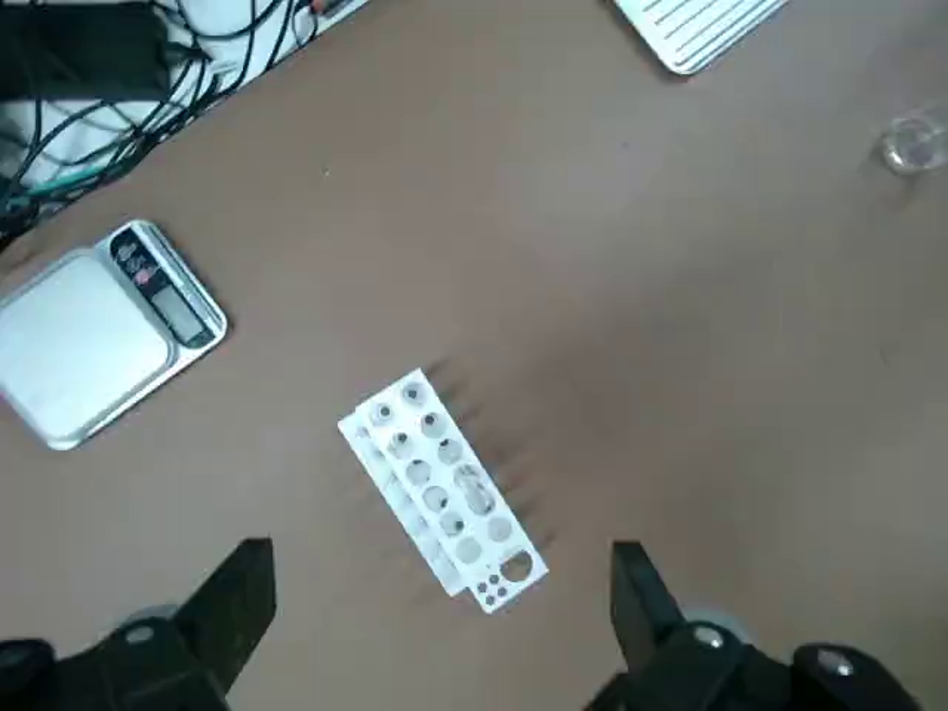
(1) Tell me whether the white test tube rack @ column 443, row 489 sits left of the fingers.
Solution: Yes
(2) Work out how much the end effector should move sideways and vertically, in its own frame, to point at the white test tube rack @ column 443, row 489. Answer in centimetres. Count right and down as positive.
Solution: -2.8, 10.8
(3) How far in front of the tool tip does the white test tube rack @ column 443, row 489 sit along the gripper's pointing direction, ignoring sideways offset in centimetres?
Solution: 35.1
